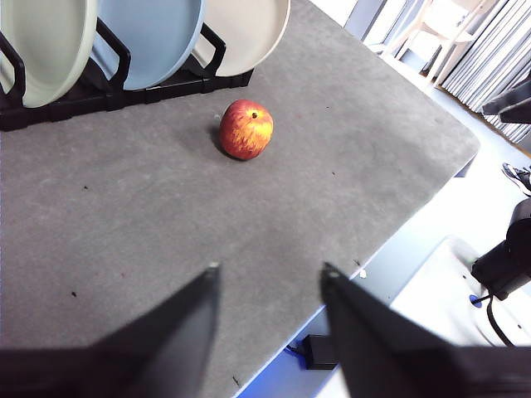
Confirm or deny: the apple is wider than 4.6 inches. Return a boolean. False
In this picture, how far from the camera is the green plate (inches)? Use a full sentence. Measured from the camera, the green plate is 16.4 inches away.
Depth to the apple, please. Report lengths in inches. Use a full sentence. The estimated depth of the apple from the camera is 18.8 inches.
